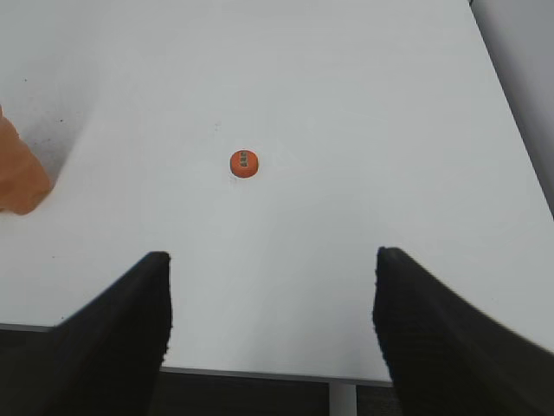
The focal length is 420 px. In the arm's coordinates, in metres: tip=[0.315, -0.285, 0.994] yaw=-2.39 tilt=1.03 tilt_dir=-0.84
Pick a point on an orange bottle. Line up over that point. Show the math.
Orange bottle: pixel (26, 185)
Where the gripper would land: (264, 407)
Offset right in the image ≈ -0.211 m
Offset up in the image ≈ 0.179 m
Image right, in the arm's axes = (cos(yaw), sin(yaw)) = (cos(-2.39), sin(-2.39)) = (-0.731, -0.683)
Image up, in the arm's axes = (-sin(yaw), cos(yaw)) = (0.683, -0.731)
Move = offset right × image right + offset up × image up = -0.211 × (-0.731, -0.683) + 0.179 × (0.683, -0.731) = (0.276, 0.013) m
New position = tip + move = (0.315, -0.285) + (0.276, 0.013) = (0.591, -0.272) m
Length of the move = √(0.276² + 0.013²) = 0.276 m
Already lined up (within 0.02 m)? 0.276 ≥ 0.02, so no
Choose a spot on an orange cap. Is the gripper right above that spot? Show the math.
Orange cap: pixel (245, 164)
Where the gripper would land: (264, 407)
Offset right in the image ≈ -0.018 m
Offset up in the image ≈ 0.218 m
Image right, in the arm's axes = (cos(yaw), sin(yaw)) = (cos(-2.39), sin(-2.39)) = (-0.731, -0.683)
Image up, in the arm's axes = (-sin(yaw), cos(yaw)) = (0.683, -0.731)
Move = offset right × image right + offset up × image up = -0.018 × (-0.731, -0.683) + 0.218 × (0.683, -0.731) = (0.162, -0.147) m
New position = tip + move = (0.315, -0.285) + (0.162, -0.147) = (0.477, -0.432) m
Length of the move = √(0.162² + (-0.147)²) = 0.219 m
Lined up (within 0.02 m)? 0.219 ≥ 0.02, so no
